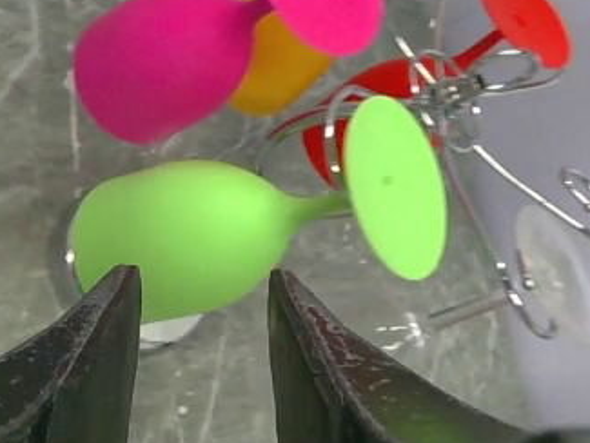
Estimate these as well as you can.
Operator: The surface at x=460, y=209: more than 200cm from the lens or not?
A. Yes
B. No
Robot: B. No
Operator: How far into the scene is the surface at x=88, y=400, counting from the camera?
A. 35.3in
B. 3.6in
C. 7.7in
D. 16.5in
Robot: B. 3.6in
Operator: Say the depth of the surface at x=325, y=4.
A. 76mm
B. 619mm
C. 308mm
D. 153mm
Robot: C. 308mm
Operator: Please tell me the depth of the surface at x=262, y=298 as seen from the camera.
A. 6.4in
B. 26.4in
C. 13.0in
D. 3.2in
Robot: B. 26.4in
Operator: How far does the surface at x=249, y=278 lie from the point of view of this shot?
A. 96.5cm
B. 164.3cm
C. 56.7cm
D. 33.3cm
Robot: D. 33.3cm
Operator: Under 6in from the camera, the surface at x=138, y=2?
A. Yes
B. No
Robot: B. No
